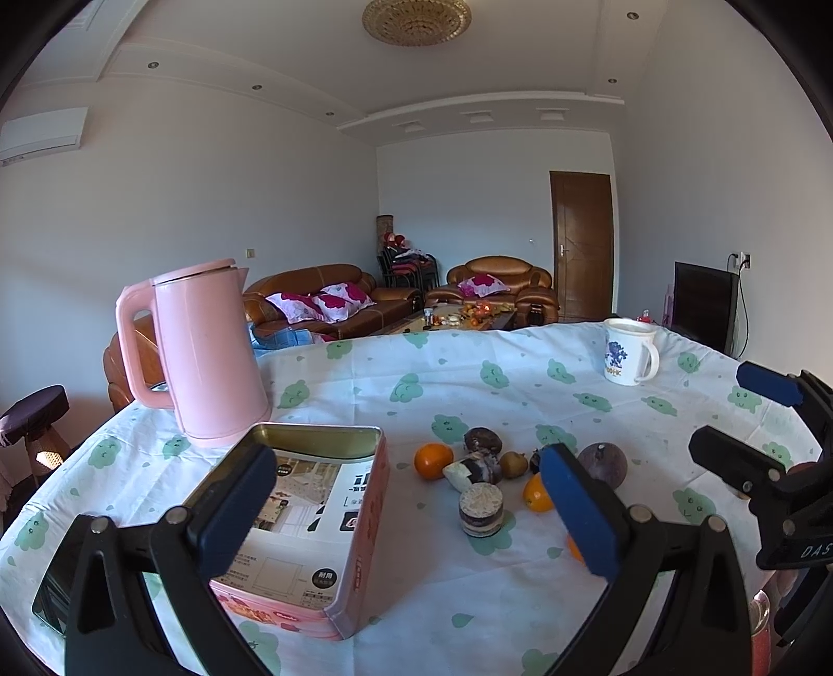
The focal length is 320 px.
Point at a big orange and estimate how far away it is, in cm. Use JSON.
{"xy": [432, 456], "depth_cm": 28.3}
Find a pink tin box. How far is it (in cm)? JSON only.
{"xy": [299, 571], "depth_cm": 18.7}
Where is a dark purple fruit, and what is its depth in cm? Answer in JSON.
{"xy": [481, 440], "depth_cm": 31.1}
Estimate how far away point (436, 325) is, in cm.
210.3
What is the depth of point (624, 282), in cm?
342.5
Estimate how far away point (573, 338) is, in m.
0.54
